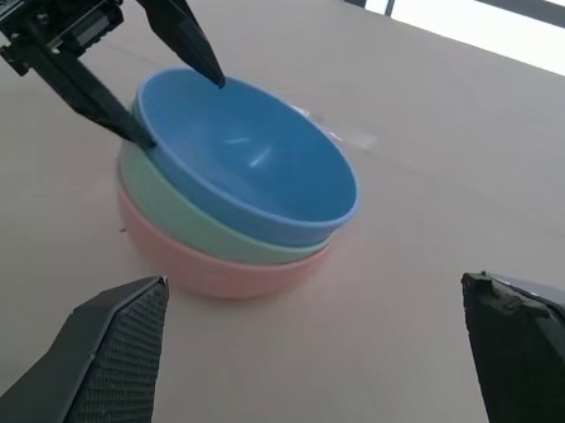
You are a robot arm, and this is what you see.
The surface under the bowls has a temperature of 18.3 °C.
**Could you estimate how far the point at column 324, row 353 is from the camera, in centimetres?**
27.2 centimetres

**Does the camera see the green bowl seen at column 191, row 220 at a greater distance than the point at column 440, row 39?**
No

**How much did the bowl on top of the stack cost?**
Can't tell from the photo.

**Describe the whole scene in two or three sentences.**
Three bowls, blue, pale green and pink, are nested together on a plain light surface, with the blue one on top and tilted. A black gripper reaches in from the upper left and touches the rim of the blue bowl. More dark, gripper-like parts show at the lower left and right edges.

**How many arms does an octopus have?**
Eight

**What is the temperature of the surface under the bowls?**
18.3 °C

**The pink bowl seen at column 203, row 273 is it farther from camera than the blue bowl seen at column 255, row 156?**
No

